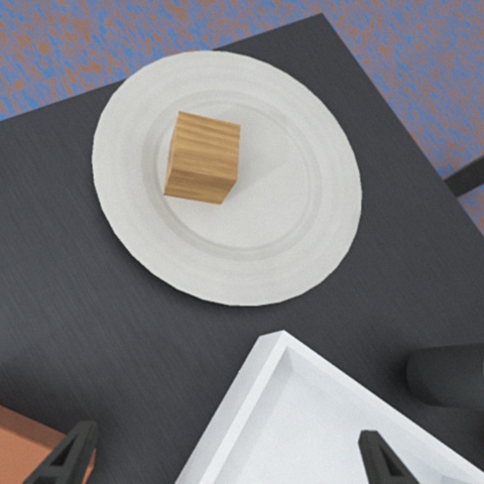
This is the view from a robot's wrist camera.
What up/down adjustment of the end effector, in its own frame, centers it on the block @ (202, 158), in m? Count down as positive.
-0.024
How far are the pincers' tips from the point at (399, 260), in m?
0.289
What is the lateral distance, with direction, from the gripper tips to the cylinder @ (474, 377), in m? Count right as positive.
0.159
